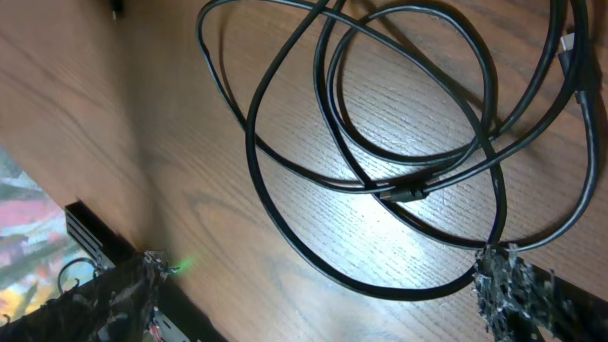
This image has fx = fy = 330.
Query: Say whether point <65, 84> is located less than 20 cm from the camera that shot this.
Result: no
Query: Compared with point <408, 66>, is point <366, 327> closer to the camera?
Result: no
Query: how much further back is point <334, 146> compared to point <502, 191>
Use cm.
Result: 6.3
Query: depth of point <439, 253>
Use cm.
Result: 21.8
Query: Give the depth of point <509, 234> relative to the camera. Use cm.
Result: 19.1
